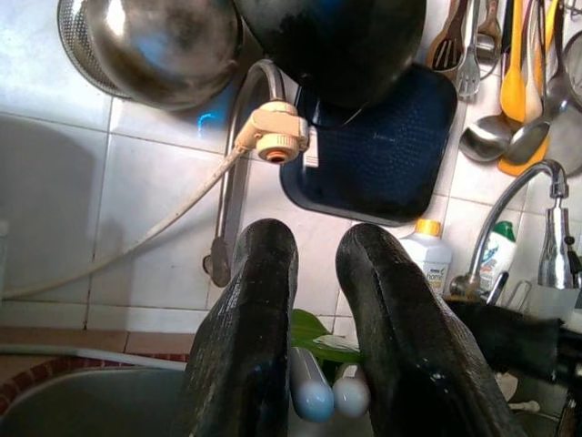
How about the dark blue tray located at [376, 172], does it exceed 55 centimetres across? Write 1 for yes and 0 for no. 0
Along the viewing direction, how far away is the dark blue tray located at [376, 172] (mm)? 567 millimetres
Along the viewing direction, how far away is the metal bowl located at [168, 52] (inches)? 15.4 inches
